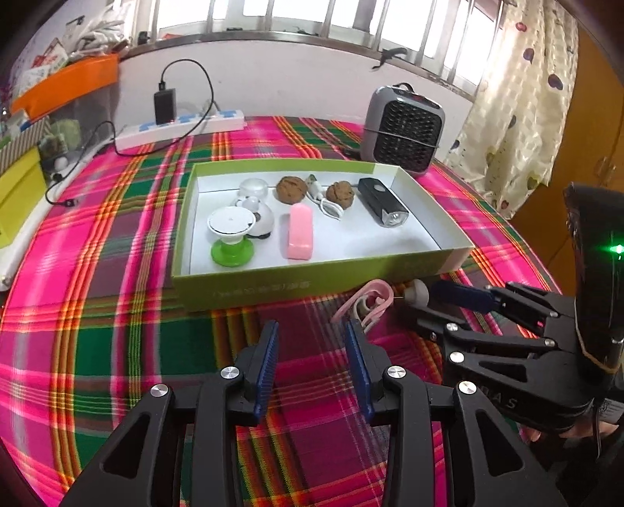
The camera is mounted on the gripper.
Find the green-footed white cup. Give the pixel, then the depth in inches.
<230, 234>, 6 inches
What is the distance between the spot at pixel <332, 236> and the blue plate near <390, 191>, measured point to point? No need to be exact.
I can't see the blue plate here.
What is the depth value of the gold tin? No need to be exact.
There isn't a gold tin in this view.
